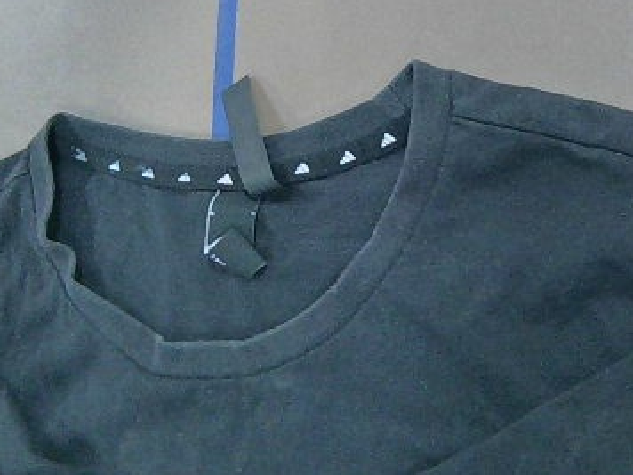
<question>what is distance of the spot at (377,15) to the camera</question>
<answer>34.6 cm</answer>
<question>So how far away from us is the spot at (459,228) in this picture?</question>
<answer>31.8 cm</answer>
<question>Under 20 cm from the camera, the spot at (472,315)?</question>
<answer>no</answer>
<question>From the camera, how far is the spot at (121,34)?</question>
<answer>40.1 cm</answer>
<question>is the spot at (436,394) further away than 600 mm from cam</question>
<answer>no</answer>
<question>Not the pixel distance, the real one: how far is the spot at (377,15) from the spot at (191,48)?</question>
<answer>9.3 cm</answer>
